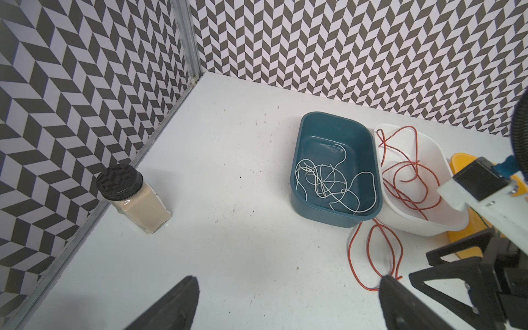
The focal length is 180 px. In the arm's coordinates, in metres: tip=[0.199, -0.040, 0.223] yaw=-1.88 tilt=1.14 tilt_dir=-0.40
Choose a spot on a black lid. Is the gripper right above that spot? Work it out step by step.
Black lid: at (126, 194)
Going straight down, the gripper lands at: (248, 312)
Offset right in the picture ≈ -0.175 m
Offset up in the picture ≈ 0.115 m
Picture right, in the arm's axes = (cos(yaw), sin(yaw)) = (cos(-1.88), sin(-1.88)) = (-0.304, -0.953)
Picture up, in the arm's axes = (-sin(yaw), cos(yaw)) = (0.953, -0.304)
Move = offset right × picture right + offset up × picture up = -0.175 × (-0.304, -0.953) + 0.115 × (0.953, -0.304) = (0.163, 0.132) m
Goal = tip + move = (0.199, -0.040) + (0.163, 0.132) = (0.362, 0.092) m
Distance to move = √(0.163² + 0.132²) = 0.210 m
Lined up (within 0.02 m)? 0.210 ≥ 0.02, so no
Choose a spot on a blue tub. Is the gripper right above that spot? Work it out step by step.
Blue tub: at (323, 214)
Going straight down, the gripper lands at: (248, 312)
Offset right in the picture ≈ 0.115 m
Offset up in the picture ≈ 0.128 m
Picture right, in the arm's axes = (cos(yaw), sin(yaw)) = (cos(-1.88), sin(-1.88)) = (-0.304, -0.953)
Picture up, in the arm's axes = (-sin(yaw), cos(yaw)) = (0.953, -0.304)
Move = offset right × picture right + offset up × picture up = 0.115 × (-0.304, -0.953) + 0.128 × (0.953, -0.304) = (0.087, -0.149) m
Goal = tip + move = (0.199, -0.040) + (0.087, -0.149) = (0.286, -0.189) m
Distance to move = √(0.087² + (-0.149)²) = 0.173 m
Lined up (within 0.02 m)? 0.173 ≥ 0.02, so no
